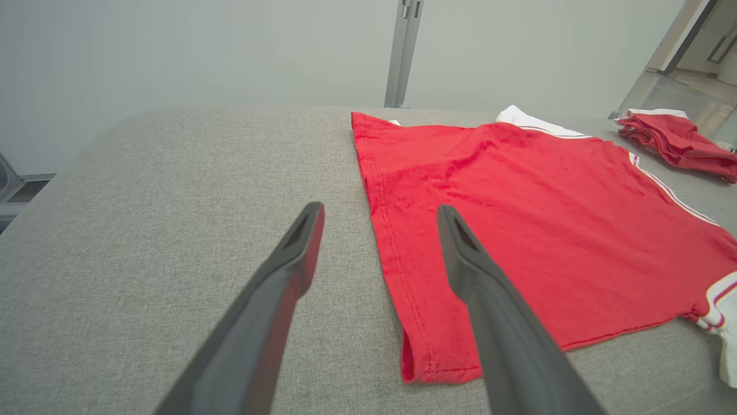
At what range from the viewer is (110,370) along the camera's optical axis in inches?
6.23

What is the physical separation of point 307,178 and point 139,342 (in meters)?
0.19

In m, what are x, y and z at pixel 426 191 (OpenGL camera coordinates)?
(0.062, 0.007, -0.293)

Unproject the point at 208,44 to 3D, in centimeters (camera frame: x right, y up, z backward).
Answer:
(-34.4, 33.3, -59.1)

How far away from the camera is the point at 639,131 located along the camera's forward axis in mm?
463

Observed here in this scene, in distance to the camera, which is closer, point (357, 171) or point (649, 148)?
point (357, 171)

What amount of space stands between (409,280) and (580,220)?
21.3 centimetres

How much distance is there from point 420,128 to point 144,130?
0.37 metres

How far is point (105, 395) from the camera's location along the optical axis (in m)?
0.15

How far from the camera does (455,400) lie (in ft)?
0.58

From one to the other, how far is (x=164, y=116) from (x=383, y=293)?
40.0 centimetres

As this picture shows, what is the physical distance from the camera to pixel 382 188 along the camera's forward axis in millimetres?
278

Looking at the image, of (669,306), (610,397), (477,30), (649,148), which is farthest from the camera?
(477,30)

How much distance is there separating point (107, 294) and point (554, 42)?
108.4 cm

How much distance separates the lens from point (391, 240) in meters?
0.25

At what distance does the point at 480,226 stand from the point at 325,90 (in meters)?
0.58

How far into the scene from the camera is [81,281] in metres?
0.19

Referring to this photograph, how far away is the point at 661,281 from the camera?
9.94 inches

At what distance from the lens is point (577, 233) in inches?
10.90

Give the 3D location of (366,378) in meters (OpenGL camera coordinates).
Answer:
(-0.001, -0.115, -0.176)

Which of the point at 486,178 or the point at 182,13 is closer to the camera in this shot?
the point at 486,178

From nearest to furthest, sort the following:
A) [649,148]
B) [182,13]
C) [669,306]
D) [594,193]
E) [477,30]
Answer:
[669,306]
[594,193]
[649,148]
[182,13]
[477,30]
